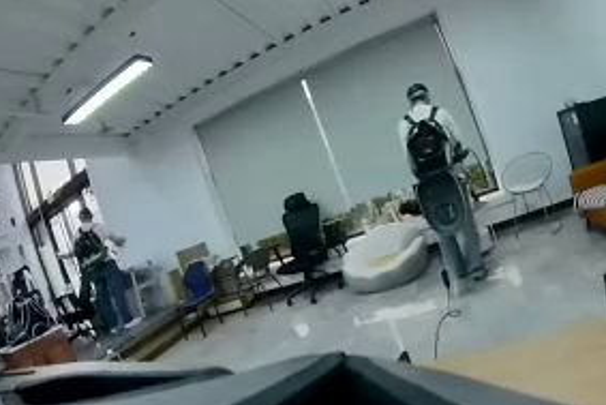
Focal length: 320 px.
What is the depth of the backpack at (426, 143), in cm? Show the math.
Actual span ≈ 39.9 cm
Edges: (420, 120), (435, 171)
Span in pixels = √((435 − 420)² + (171 − 120)²) = 53 px
Distance from the camera = focal length × actual span ÷ span in pixels = 320 × 39.9 ÷ 53 = 240.9 cm
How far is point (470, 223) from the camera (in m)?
2.391
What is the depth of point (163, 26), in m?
2.266
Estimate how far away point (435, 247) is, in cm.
338.4
